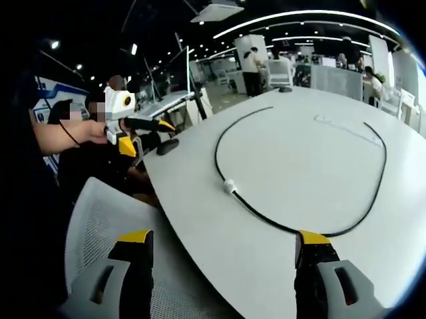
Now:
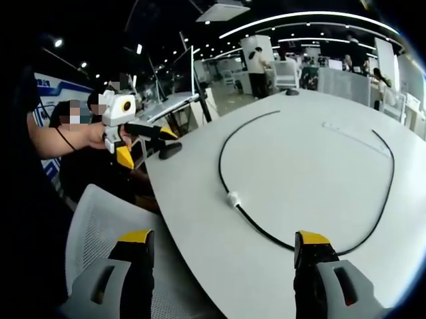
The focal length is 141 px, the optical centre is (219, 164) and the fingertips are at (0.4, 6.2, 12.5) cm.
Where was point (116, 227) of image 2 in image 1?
[115, 224]
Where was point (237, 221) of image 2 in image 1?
[235, 207]
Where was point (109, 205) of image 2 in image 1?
[109, 199]
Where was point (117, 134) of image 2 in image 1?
[118, 127]
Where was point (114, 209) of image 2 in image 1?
[114, 202]
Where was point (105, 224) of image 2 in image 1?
[105, 220]
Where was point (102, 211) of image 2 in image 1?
[103, 205]
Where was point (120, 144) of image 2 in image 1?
[122, 135]
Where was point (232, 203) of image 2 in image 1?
[229, 190]
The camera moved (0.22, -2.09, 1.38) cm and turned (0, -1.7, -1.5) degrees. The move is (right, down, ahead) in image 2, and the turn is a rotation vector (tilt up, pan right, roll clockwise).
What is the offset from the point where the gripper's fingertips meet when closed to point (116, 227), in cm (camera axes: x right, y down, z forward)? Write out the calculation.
Same point in image 1: (115, 224)
Lens distortion: too large to triangulate
Depth by eye ≈ 20.7 cm
Right of the camera ≈ -20.9 cm
Down from the camera ≈ 12.8 cm
From the fingertips = (right, down, depth) - fingertips = (-20.9, 12.8, 20.7) - (0.4, 6.2, 12.5) = (-21.3, 6.6, 8.2) cm
Would the fingertips close on that exact spot? no
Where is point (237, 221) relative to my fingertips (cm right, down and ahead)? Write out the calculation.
Same point in image 1: (235, 207)
Lens distortion: too large to triangulate
Depth by eye ≈ 24.0 cm
Right of the camera ≈ 3.4 cm
Down from the camera ≈ 10.4 cm
From the fingertips = (right, down, depth) - fingertips = (3.4, 10.4, 24.0) - (0.4, 6.2, 12.5) = (3.0, 4.2, 11.5) cm
Would the fingertips close on that exact spot? no
